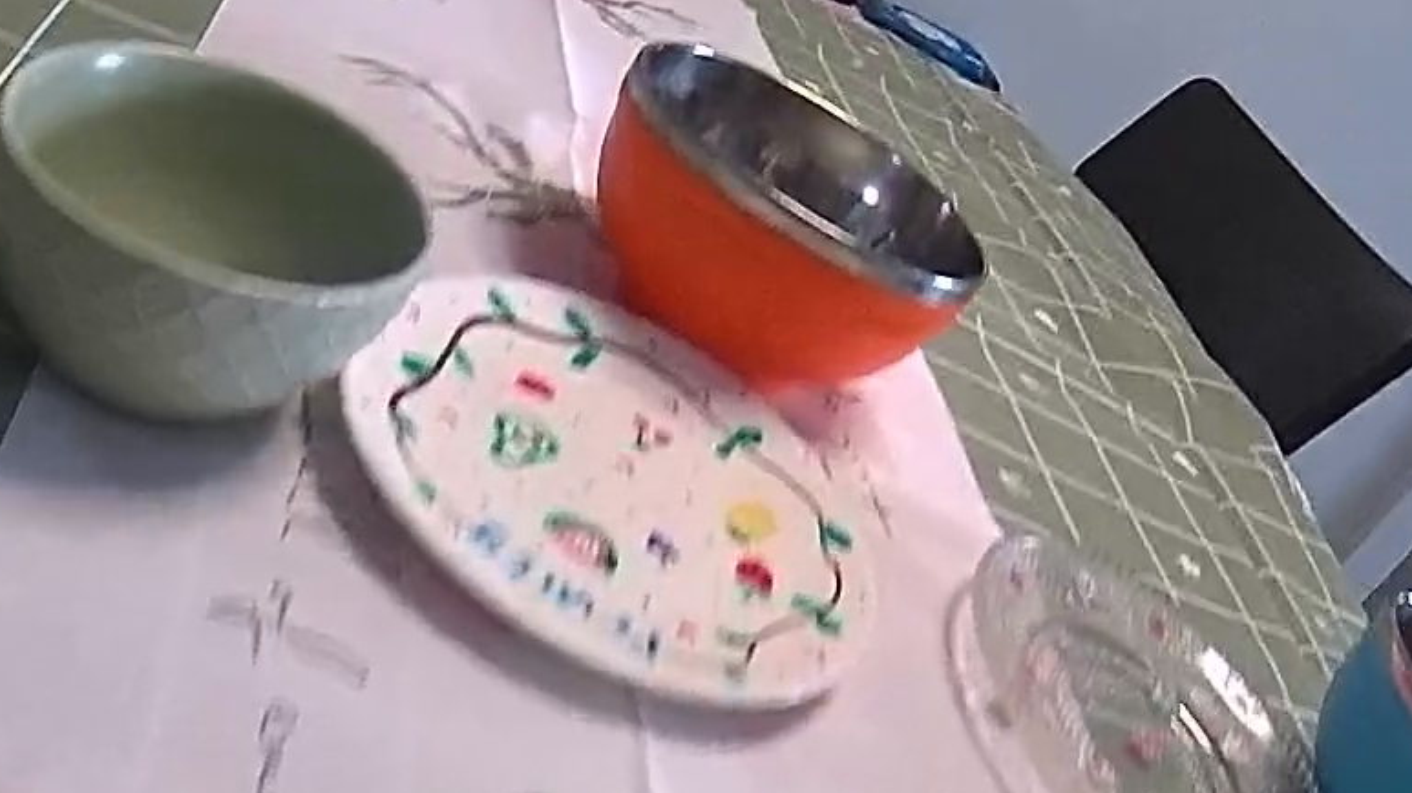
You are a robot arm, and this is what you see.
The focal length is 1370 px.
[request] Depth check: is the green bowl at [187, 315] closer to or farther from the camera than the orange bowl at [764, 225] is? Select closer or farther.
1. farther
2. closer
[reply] 2
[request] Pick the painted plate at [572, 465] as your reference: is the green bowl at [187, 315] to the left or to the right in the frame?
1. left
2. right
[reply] 1
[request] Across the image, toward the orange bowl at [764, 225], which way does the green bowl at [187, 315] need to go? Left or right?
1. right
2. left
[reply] 1
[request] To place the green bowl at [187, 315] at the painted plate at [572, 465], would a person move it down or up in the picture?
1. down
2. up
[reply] 1
